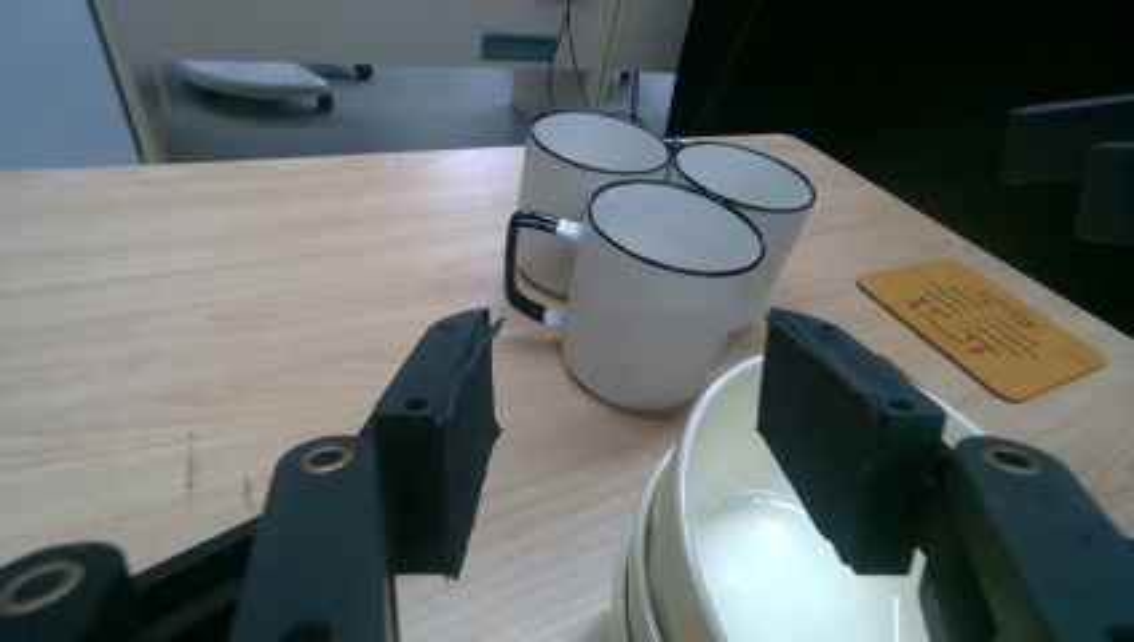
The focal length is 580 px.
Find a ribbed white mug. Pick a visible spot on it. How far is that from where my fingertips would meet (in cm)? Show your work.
Where the fingertips would meet: at (617, 359), depth ≈ 11.4 cm
Ribbed white mug: at (672, 247), depth ≈ 32.8 cm
Forward = object depth - fingertip depth = 32.8 - 11.4 = 21.4 cm
Right of the fingertips ≈ 4.9 cm
Down from the fingertips ≈ -4.9 cm
Total distance = sqrt(forward^2 + right^2 + down^2) = sqrt(21.4^2 + 4.9^2 + (-4.9)^2) = 22.5 cm
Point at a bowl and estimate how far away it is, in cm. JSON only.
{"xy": [750, 576], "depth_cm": 19.0}
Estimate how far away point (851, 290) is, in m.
0.453
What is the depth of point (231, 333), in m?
0.305
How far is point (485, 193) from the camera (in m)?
0.466
